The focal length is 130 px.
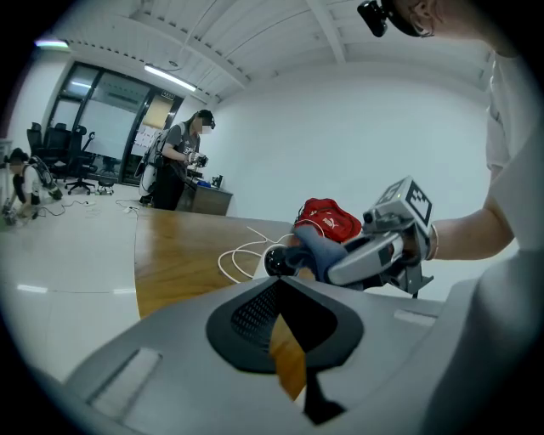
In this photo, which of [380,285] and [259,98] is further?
[259,98]

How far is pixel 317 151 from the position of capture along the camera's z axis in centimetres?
104.1

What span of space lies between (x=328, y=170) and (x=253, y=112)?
5.034 ft

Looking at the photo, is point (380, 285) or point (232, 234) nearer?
point (380, 285)

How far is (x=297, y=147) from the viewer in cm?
115.9

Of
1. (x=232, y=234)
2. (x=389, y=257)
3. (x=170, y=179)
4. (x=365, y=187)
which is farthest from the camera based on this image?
(x=170, y=179)

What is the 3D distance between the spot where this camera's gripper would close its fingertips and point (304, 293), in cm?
3.6

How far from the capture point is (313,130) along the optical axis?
3.518ft

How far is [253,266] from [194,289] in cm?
16.1

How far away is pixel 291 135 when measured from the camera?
120.4cm

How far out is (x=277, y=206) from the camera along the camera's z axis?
48.54 inches

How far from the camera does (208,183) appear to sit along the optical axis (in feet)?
4.424

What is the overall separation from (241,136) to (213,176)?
2.653 ft

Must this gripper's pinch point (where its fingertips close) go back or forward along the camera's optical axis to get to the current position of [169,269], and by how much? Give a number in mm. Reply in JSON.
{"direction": "forward", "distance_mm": 78}

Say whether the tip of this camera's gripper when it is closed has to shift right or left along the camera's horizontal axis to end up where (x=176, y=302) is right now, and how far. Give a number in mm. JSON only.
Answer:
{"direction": "left", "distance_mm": 152}

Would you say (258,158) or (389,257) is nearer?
(389,257)

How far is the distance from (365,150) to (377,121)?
1.033 ft

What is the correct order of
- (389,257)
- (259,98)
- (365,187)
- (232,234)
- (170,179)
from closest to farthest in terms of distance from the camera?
(389,257) → (232,234) → (365,187) → (170,179) → (259,98)

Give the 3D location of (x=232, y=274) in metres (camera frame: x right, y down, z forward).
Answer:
(-0.091, 0.128, 0.255)

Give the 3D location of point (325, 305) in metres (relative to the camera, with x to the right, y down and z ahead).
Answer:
(0.030, 0.054, 0.065)

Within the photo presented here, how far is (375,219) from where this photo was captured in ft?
0.559

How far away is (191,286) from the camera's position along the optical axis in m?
0.180

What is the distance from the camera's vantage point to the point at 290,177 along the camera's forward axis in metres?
1.178

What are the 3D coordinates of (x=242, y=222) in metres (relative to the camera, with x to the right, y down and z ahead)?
(-0.162, 0.033, 0.637)

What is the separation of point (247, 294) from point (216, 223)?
0.474 metres

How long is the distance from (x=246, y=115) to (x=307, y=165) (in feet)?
4.863

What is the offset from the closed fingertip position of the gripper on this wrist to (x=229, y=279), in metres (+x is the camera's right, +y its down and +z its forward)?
(-0.100, 0.077, 0.130)
